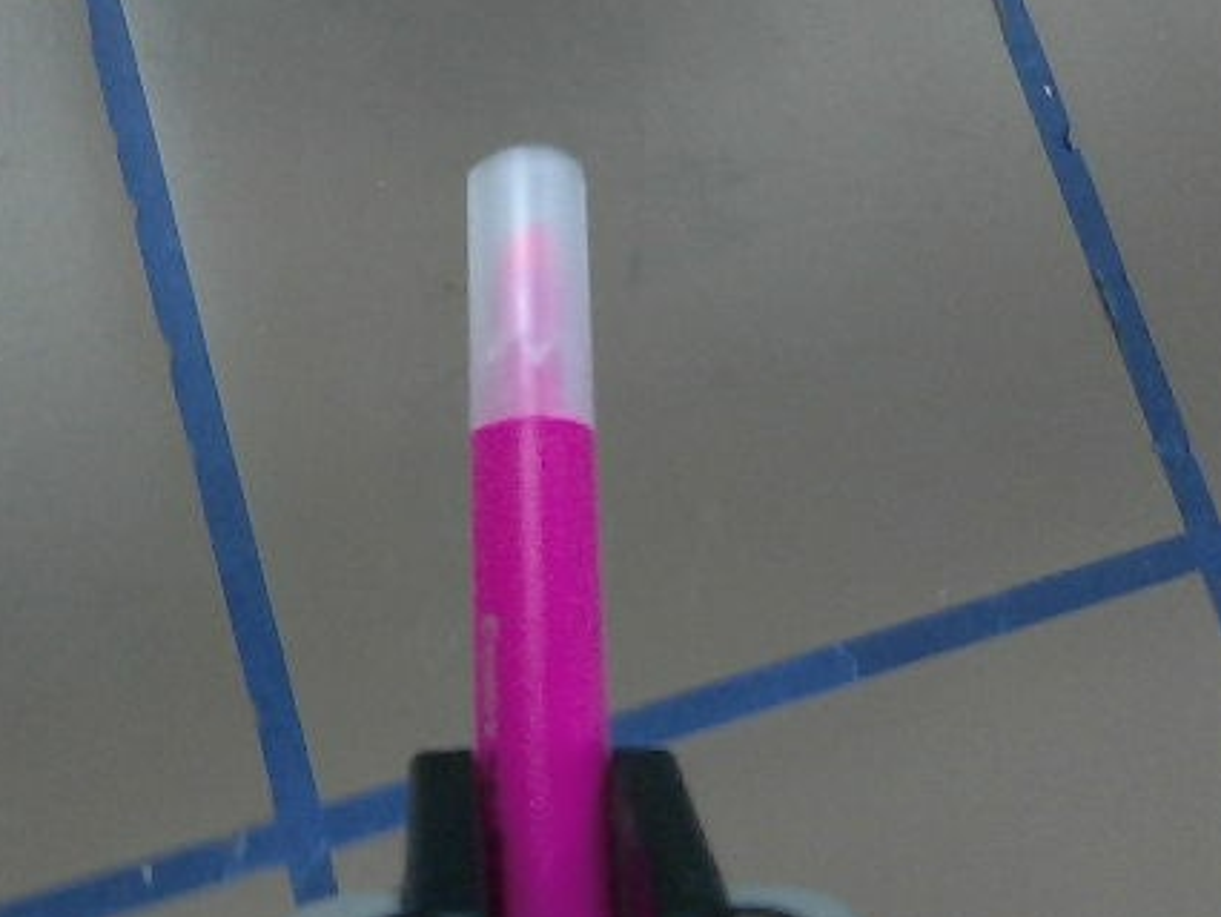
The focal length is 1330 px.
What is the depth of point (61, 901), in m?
0.294
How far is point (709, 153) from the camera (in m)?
0.349
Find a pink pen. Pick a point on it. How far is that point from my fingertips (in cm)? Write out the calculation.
Where the fingertips would meet: pixel (542, 841), depth ≈ 16.0 cm
Pink pen: pixel (543, 732), depth ≈ 14.9 cm
Forward = object depth - fingertip depth = 14.9 - 16.0 = -1.1 cm
Right of the fingertips ≈ -0.1 cm
Down from the fingertips ≈ -1.6 cm
Straight-line distance = √(forward² + right² + down²) = √((-1.1)² + (-0.1)² + (-1.6)²) = 1.9 cm
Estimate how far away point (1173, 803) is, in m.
0.327
